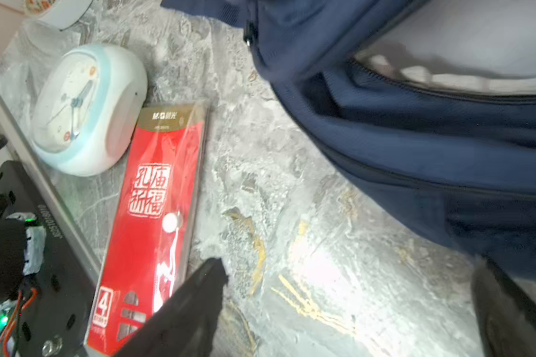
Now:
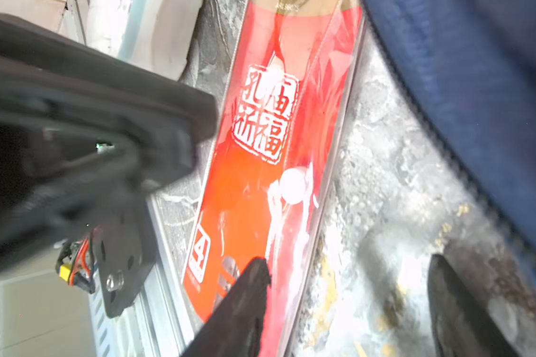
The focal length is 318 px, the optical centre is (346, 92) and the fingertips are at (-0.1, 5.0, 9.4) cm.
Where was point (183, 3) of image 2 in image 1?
[133, 98]
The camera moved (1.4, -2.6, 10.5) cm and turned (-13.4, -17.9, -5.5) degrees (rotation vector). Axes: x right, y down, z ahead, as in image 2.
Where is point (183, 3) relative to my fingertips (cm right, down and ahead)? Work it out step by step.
In image 1: (133, 98)
Lens distortion: small
With the camera's turn undone = (133, 98) rotated by (13.4, 17.9, 5.5) degrees = (255, 13)
Parallax in x = 255 - 183 = 72 px
Pixels from centre = 255 - 346 = -91 px
Depth = (focal length · move right - pixels from centre · move ahead) / parallax = (318 · 1.4 - (-91) · 10.5) / 72 = (445.2 - (-955.5)) / 72 = 1400.7 / 72 = 19.5 cm
Right of the camera ≈ -9.9 cm
Down from the camera ≈ -5.1 cm
From the fingertips = (right, down, depth) - fingertips = (-9.9, -5.1, 19.5) - (-0.1, 5.0, 9.4) = (-9.8, -10.1, 10.1) cm
Between the fingers? no
